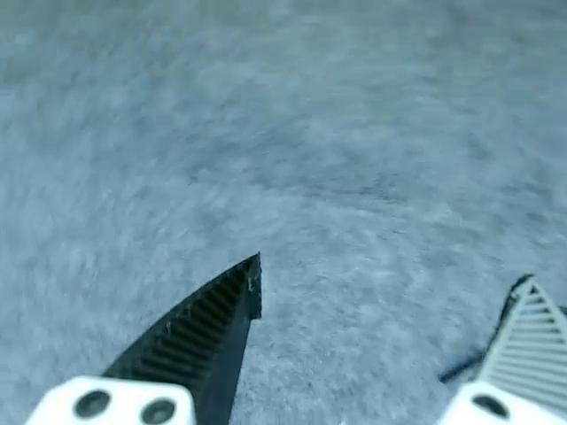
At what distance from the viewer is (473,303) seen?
17.4 centimetres

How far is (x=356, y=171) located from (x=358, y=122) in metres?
0.022

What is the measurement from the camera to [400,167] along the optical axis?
178mm

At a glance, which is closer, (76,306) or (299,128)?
(299,128)

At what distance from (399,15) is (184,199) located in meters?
0.130

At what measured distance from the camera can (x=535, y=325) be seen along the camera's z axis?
92 mm

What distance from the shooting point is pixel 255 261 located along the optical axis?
0.126 m

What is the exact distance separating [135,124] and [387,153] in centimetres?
12.6

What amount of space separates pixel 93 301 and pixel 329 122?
15.4 centimetres

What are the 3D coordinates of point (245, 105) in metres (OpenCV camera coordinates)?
(-0.018, -0.052, 0.192)

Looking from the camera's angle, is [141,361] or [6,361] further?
[6,361]

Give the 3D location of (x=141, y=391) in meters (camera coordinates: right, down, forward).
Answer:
(-0.026, 0.033, 0.074)

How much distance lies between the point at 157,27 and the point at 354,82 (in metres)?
0.103

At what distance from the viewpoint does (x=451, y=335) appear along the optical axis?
176mm

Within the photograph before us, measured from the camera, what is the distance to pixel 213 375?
8.7 cm

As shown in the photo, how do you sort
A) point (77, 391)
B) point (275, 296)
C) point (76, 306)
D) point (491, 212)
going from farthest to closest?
point (76, 306), point (275, 296), point (491, 212), point (77, 391)

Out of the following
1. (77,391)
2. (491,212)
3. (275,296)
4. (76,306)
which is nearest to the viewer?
(77,391)

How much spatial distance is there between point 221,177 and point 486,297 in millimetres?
131

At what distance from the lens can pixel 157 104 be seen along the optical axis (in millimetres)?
202

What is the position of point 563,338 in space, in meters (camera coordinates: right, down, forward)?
(0.061, 0.027, 0.087)

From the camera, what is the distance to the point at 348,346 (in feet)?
0.609

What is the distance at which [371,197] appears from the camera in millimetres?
181
